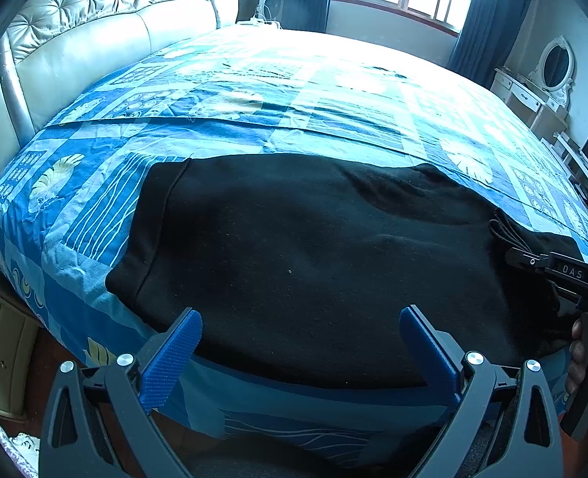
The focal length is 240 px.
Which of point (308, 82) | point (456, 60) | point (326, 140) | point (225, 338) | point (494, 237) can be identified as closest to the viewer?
point (225, 338)

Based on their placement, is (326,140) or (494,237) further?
(326,140)

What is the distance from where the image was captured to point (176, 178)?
0.647 feet

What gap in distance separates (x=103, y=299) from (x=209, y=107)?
13.31 inches

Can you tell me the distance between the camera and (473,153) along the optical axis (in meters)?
0.348

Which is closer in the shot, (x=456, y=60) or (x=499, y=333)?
(x=499, y=333)

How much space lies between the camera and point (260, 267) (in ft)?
0.524

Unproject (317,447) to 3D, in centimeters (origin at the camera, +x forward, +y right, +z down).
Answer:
(16.0, 2.0, 19.1)

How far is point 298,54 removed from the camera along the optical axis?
2.034 ft

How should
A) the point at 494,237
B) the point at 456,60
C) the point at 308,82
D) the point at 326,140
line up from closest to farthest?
the point at 494,237
the point at 326,140
the point at 308,82
the point at 456,60

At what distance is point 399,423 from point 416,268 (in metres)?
0.132

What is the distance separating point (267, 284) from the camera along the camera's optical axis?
15.4 cm

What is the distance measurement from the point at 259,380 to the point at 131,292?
10.9cm

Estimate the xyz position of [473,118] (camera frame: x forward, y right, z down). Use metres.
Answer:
(0.492, 0.515, -0.351)

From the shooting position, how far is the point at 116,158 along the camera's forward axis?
0.853ft

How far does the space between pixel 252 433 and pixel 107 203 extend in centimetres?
27.6

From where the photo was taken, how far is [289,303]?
0.493 ft

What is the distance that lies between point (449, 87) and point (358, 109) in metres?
0.666

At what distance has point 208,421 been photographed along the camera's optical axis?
153mm

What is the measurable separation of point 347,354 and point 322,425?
0.083 meters

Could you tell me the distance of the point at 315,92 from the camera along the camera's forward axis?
406mm

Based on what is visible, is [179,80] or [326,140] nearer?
[326,140]

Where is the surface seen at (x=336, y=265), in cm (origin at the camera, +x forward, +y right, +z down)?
(16.9, 3.0, 1.9)
